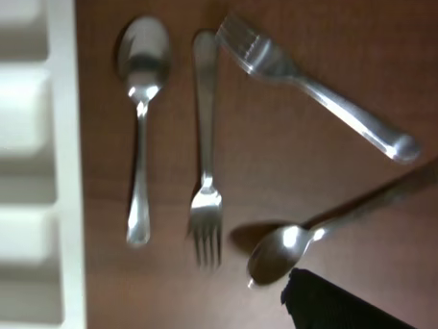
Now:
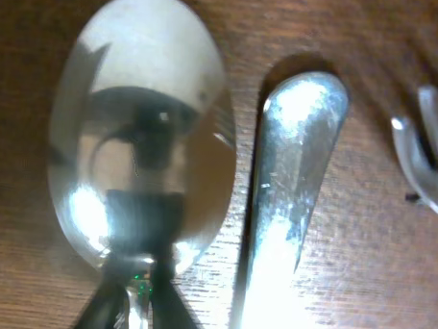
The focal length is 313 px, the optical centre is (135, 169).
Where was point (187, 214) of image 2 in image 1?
[174, 84]
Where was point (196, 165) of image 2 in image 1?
[175, 67]
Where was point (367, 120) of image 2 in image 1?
[225, 49]
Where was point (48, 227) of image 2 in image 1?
[128, 97]
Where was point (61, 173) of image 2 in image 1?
[134, 72]
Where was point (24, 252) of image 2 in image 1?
[118, 108]
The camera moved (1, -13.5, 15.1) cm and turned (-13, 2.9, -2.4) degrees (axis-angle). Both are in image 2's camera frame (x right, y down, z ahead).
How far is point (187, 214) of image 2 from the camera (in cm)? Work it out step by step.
In image 1: (174, 84)
Lens distortion: small
Corrected for the turn = (174, 84) rotated by (13, -2.9, 2.4) degrees = (166, 4)
Parallax in y = 4 − 214 = -210 px
Pixels from centre = 4 − 169 = -165 px
Depth = (focal length × move down − pixels from centre × move ahead) ÷ parallax = (313 × (-13.5) − (-165) × 15.1) ÷ (-210) = (-4225.5 − (-2491.5)) ÷ (-210) = -1734 ÷ (-210) = 8.3 cm
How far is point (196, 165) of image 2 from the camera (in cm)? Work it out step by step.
In image 1: (175, 67)
Lens distortion: small
Corrected for the turn = (175, 67) rotated by (13, -2.9, 2.4) degrees = (169, -17)
Parallax in y = -17 − 165 = -182 px
Pixels from centre = -17 − 169 = -186 px
Depth = (focal length × move down − pixels from centre × move ahead) ÷ parallax = (313 × (-13.5) − (-186) × 15.1) ÷ (-182) = (-4225.5 − (-2808.6)) ÷ (-182) = -1416.9 ÷ (-182) = 7.8 cm
